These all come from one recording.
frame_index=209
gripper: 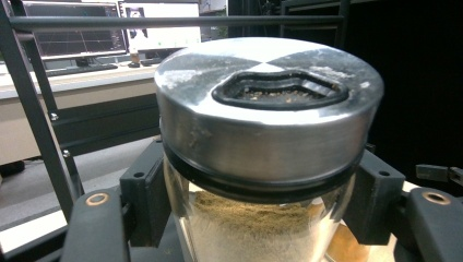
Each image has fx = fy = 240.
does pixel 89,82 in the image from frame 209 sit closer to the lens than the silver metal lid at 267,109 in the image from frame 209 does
no
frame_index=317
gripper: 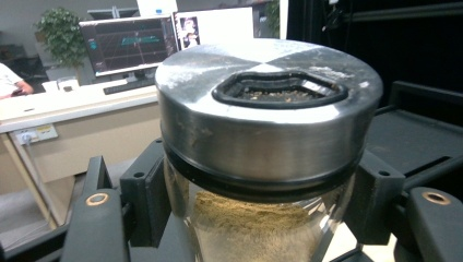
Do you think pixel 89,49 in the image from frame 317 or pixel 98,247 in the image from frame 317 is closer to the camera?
pixel 98,247 in the image from frame 317
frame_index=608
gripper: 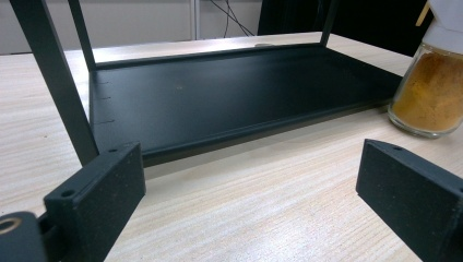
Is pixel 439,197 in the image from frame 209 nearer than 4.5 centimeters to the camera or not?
no
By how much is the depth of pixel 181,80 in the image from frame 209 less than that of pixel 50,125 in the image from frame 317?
118.9 centimeters
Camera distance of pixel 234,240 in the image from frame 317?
6.5 centimeters
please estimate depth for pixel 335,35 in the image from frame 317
126.9 centimeters
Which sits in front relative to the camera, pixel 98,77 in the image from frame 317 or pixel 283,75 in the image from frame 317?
pixel 283,75 in the image from frame 317
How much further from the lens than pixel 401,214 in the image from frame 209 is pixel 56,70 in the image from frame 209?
145.1 centimeters
